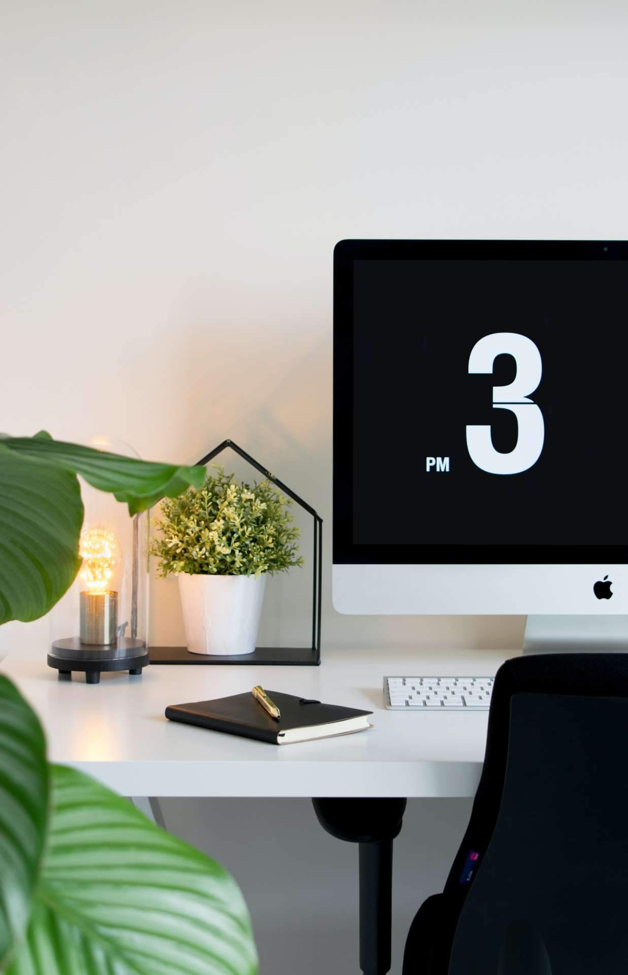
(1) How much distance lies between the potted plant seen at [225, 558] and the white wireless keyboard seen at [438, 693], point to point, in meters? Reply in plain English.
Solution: roughly 0.33 m
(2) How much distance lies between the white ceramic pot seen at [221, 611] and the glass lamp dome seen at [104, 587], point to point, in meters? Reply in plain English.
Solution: roughly 0.15 m
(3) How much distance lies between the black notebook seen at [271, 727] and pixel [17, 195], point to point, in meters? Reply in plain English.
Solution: roughly 0.87 m
